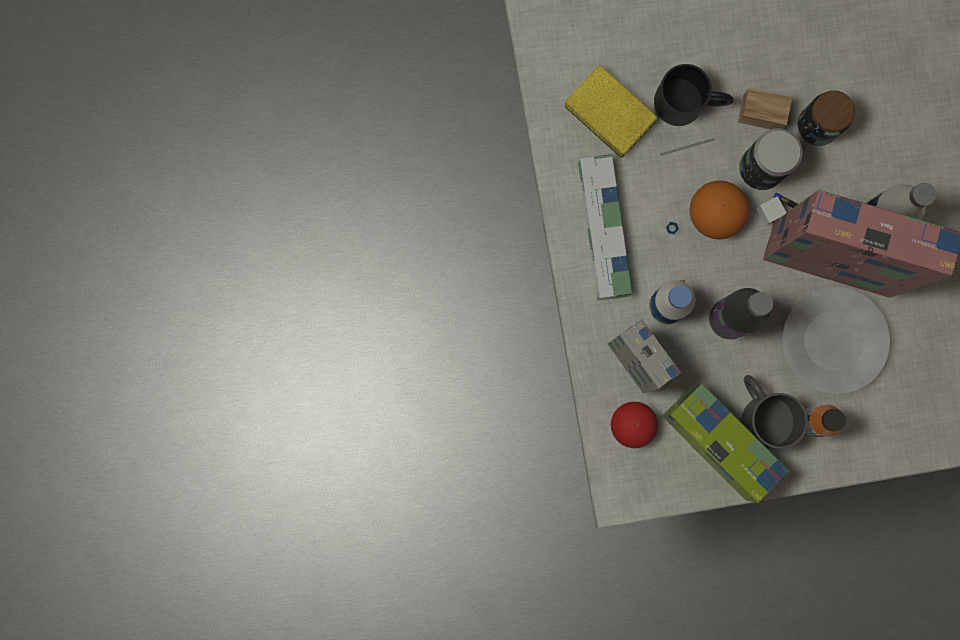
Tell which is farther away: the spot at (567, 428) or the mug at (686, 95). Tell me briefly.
I think the spot at (567, 428).
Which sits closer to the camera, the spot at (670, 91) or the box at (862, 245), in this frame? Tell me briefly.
The box at (862, 245) is nearer.
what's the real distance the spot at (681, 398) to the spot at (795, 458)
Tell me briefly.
Straight line: 0.19 m.
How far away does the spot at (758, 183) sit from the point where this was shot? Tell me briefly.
It's roughly 2.10 m from the lens.
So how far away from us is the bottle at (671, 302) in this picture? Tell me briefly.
I'd estimate 1.98 m.
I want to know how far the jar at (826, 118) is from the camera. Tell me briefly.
Somewhere near 2.05 m.
